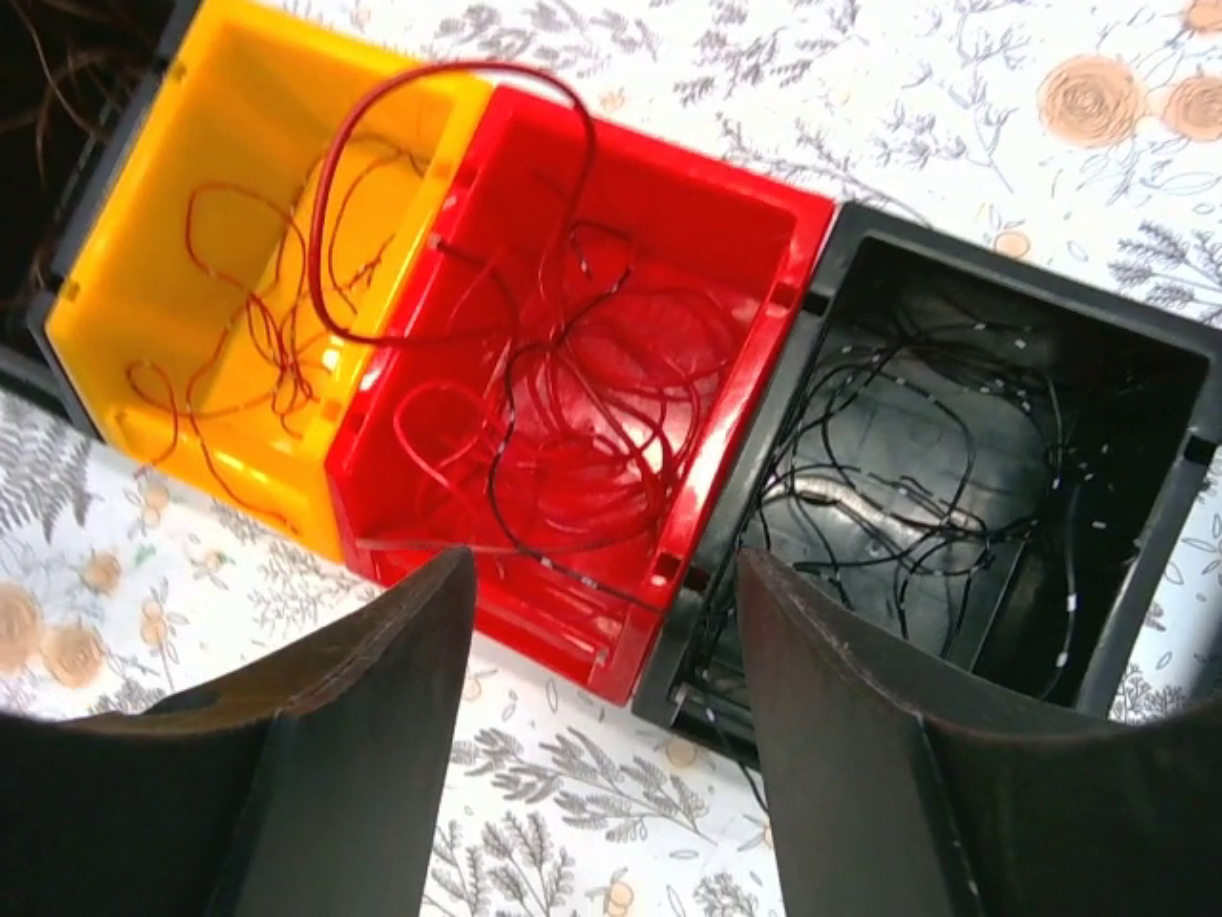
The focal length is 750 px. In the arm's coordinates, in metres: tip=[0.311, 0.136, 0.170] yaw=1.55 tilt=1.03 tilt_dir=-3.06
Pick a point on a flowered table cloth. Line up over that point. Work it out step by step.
Flowered table cloth: at (1041, 128)
Where the gripper would land: (653, 567)
Gap right in the picture ~ 0.147 m
Gap up in the picture ~ 0.173 m
Picture right, in the arm's axes = (cos(yaw), sin(yaw)) = (cos(1.55), sin(1.55)) = (0.021, 1.000)
Picture up, in the arm's axes = (-sin(yaw), cos(yaw)) = (-1.000, 0.021)
Move = gap right * picture right + gap up * picture up = 0.147 * (0.021, 1.000) + 0.173 * (-1.000, 0.021) = (-0.170, 0.151) m
Goal = tip + move = (0.311, 0.136) + (-0.170, 0.151) = (0.141, 0.287) m
Length of the move = sqrt((-0.170)**2 + 0.151**2) = 0.227 m
Lined up to begin with (within 0.02 m)? 0.227 >= 0.02, so no
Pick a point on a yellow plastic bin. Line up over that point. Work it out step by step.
Yellow plastic bin: at (149, 323)
Where the gripper would land: (653, 567)
Gap right in the picture ~ -0.202 m
Gap up in the picture ~ 0.096 m
Picture right, in the arm's axes = (cos(yaw), sin(yaw)) = (cos(1.55), sin(1.55)) = (0.021, 1.000)
Picture up, in the arm's axes = (-sin(yaw), cos(yaw)) = (-1.000, 0.021)
Move = gap right * picture right + gap up * picture up = -0.202 * (0.021, 1.000) + 0.096 * (-1.000, 0.021) = (-0.100, -0.200) m
Goal = tip + move = (0.311, 0.136) + (-0.100, -0.200) = (0.211, -0.064) m
Length of the move = sqrt((-0.100)**2 + (-0.200)**2) = 0.224 m
Lined up to begin with (within 0.02 m)? 0.224 >= 0.02, so no
